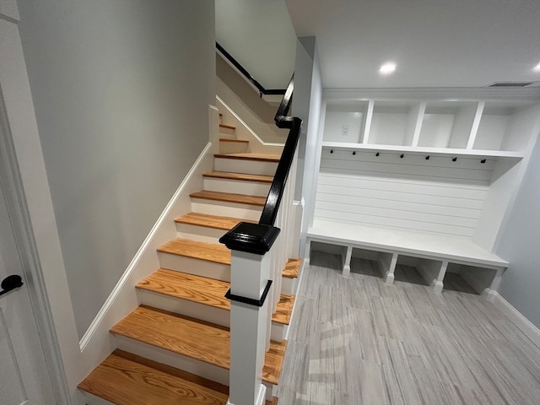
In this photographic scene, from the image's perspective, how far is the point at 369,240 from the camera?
8.18 ft

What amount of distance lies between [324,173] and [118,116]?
243 centimetres

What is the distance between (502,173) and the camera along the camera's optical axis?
7.76ft

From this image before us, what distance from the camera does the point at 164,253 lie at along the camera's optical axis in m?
1.55

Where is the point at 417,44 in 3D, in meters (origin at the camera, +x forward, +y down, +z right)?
(1.43, -1.09, 1.02)

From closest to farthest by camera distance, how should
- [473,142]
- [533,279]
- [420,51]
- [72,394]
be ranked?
[72,394]
[420,51]
[533,279]
[473,142]

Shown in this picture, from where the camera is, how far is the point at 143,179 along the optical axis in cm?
139

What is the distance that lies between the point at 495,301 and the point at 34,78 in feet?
13.5

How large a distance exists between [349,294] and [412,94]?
231 cm

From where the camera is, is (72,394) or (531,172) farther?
(531,172)

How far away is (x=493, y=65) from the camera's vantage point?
64.0 inches

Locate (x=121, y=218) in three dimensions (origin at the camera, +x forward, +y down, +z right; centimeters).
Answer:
(125, 9, -90)

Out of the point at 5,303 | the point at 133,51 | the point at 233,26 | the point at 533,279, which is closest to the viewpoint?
the point at 5,303

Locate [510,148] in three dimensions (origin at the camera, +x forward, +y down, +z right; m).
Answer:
(2.27, -0.60, 2.64)

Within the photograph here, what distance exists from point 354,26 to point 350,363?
2341 millimetres

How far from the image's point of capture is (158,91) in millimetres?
1436

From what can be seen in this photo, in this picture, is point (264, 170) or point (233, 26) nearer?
point (264, 170)

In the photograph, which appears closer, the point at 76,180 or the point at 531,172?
the point at 76,180

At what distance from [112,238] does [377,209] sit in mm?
2970

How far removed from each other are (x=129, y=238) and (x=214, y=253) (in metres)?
0.56

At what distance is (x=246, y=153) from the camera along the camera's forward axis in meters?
2.75

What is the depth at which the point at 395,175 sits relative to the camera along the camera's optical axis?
278 centimetres

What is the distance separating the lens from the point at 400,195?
2805 mm
